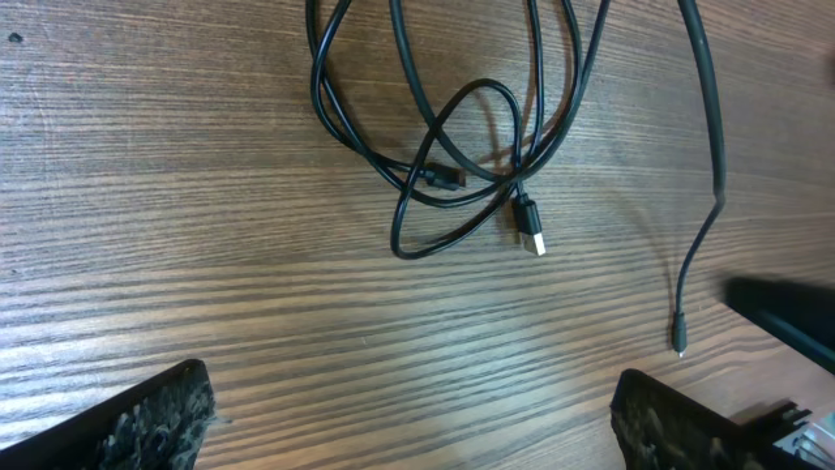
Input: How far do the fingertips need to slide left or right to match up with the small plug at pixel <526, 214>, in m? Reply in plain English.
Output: Looks like 0.055 meters right.
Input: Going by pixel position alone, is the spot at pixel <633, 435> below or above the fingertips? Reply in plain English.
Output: In the photo, the spot at pixel <633, 435> is below the fingertips.
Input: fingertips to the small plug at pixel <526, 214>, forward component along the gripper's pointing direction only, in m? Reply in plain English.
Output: Looks like 0.129 meters.
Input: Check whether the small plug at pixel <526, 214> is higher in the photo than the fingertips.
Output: Yes.
